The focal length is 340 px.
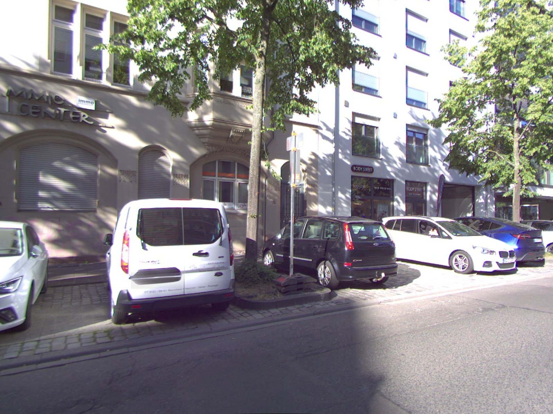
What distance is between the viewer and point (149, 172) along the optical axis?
11.6 meters

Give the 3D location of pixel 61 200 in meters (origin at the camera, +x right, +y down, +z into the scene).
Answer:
(-6.57, -0.17, 10.44)

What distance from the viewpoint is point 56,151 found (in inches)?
410

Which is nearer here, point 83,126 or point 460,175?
point 83,126

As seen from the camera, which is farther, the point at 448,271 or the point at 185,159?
the point at 185,159

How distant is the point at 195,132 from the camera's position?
12.0m

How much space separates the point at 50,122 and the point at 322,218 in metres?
10.6

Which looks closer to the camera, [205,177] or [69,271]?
[69,271]

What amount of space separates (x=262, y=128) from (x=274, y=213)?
6.15 meters

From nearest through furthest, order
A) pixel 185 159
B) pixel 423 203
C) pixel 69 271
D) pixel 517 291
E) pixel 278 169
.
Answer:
pixel 517 291
pixel 69 271
pixel 185 159
pixel 278 169
pixel 423 203

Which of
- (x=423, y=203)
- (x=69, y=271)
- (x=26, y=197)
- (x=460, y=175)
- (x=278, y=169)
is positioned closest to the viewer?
(x=69, y=271)

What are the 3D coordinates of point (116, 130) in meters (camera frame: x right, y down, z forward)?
(-5.07, -2.33, 10.87)

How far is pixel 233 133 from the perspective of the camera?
12300mm

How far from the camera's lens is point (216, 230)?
5220mm

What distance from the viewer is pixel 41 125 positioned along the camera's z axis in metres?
9.87

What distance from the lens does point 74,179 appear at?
34.9 ft

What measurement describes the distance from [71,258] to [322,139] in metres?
10.5

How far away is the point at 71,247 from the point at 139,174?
9.69 ft

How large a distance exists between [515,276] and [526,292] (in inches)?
107

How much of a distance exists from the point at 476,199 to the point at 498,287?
16.3 meters

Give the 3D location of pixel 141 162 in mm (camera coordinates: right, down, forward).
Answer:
(-4508, -1440, 11445)

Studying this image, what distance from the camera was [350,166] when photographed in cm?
1589

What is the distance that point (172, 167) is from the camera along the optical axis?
11772 mm
